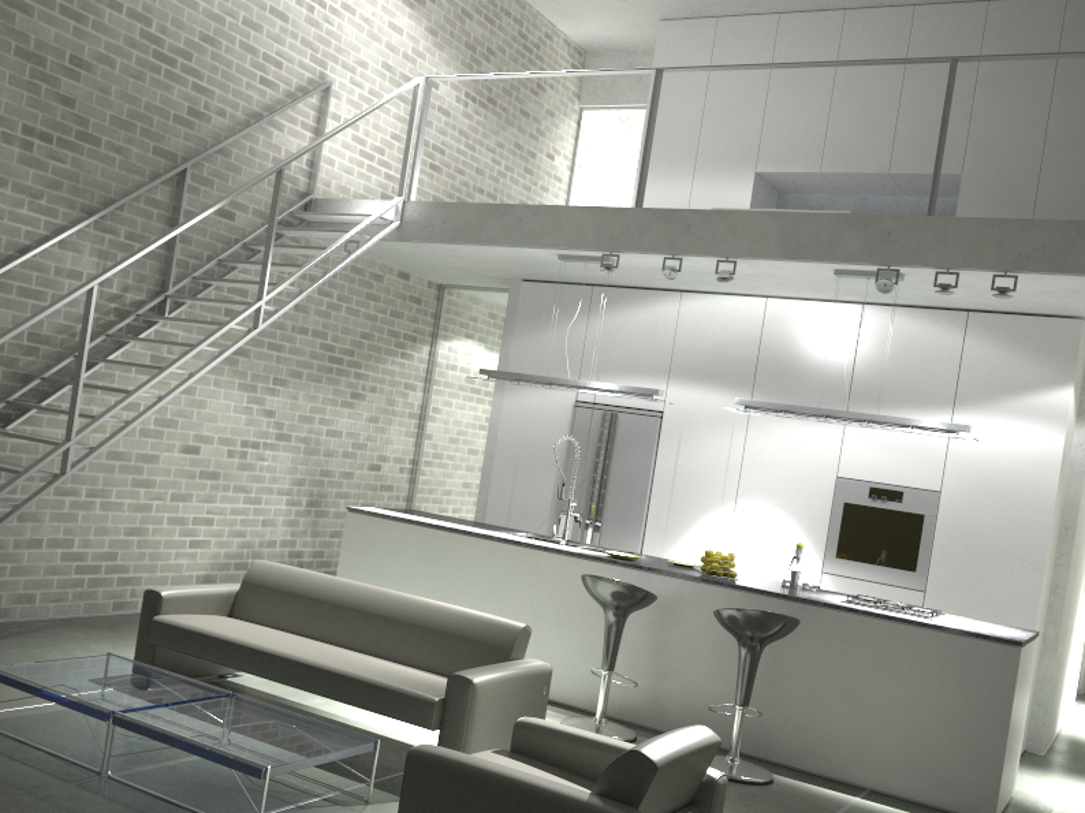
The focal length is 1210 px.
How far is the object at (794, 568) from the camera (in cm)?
757.9
